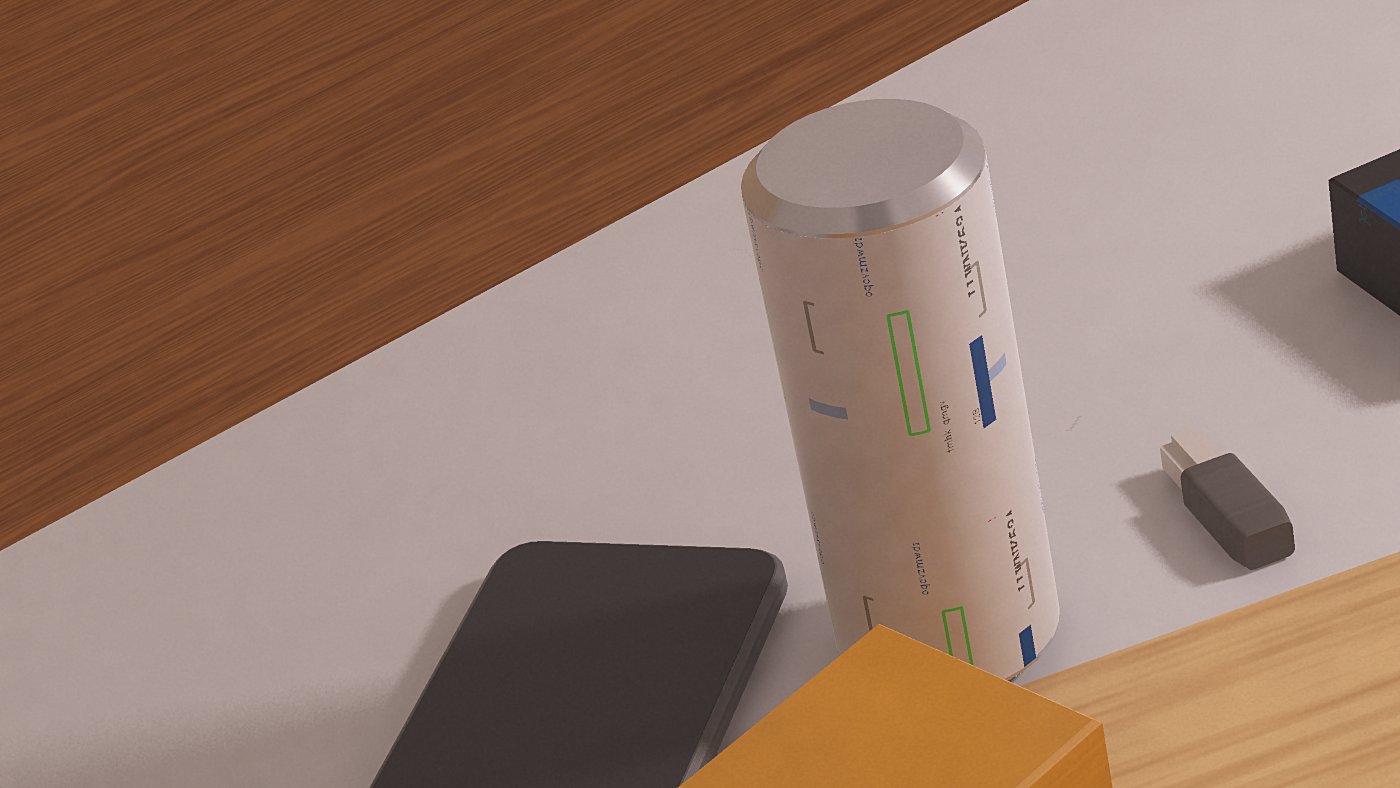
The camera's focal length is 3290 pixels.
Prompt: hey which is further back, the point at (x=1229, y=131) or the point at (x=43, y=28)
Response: the point at (x=43, y=28)

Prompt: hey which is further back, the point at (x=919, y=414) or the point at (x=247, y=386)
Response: the point at (x=247, y=386)

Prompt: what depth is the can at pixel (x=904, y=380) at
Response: 703 mm

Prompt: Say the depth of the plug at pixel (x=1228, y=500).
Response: 782 mm

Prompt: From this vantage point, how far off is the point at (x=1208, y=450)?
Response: 801 mm

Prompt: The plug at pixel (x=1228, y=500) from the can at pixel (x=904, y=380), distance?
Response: 117 mm

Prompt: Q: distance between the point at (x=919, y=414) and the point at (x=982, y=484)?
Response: 26 mm

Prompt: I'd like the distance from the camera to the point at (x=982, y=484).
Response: 724 mm

